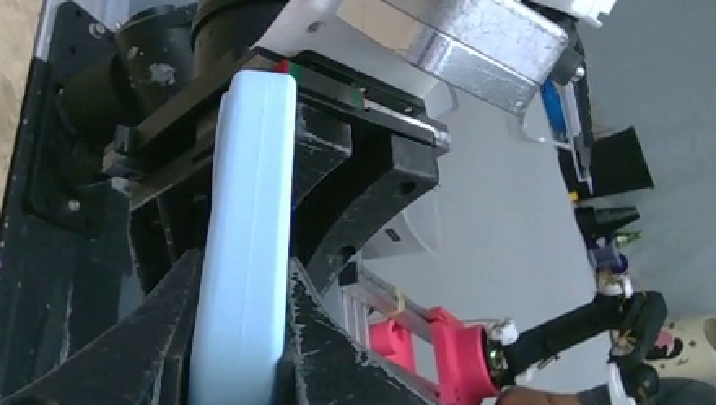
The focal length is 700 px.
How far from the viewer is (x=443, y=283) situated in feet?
8.623

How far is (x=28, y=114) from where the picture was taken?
492 mm

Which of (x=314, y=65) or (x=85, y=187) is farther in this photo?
(x=85, y=187)

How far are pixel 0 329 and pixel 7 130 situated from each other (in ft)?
0.468

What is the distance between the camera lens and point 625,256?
2.824m

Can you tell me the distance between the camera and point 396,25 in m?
0.161

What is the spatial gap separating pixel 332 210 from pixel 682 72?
10.239 feet

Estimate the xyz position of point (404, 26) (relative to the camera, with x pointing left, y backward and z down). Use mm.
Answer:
(-10, -159, -40)

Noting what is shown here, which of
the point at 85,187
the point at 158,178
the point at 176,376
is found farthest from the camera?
the point at 85,187

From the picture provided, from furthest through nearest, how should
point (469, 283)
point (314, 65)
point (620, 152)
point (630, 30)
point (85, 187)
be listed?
point (630, 30), point (620, 152), point (469, 283), point (85, 187), point (314, 65)

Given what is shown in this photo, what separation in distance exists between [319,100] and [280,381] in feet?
0.393

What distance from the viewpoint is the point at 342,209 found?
0.710ft

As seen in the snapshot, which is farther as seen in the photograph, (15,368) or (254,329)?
(15,368)

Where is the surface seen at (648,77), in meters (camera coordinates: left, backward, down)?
(-1.204, -3.036, -0.530)

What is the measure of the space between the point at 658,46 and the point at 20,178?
306.7 centimetres

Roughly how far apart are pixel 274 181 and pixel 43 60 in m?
0.490

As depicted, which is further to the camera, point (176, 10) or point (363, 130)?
point (176, 10)

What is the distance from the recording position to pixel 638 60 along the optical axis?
3079 millimetres

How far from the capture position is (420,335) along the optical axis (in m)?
1.117

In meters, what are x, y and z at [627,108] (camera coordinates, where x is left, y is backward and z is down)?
(-1.109, -3.024, -0.399)

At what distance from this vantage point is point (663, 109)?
296.6 centimetres

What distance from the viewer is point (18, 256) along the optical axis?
1.484ft

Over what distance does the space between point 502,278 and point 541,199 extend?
33.2cm
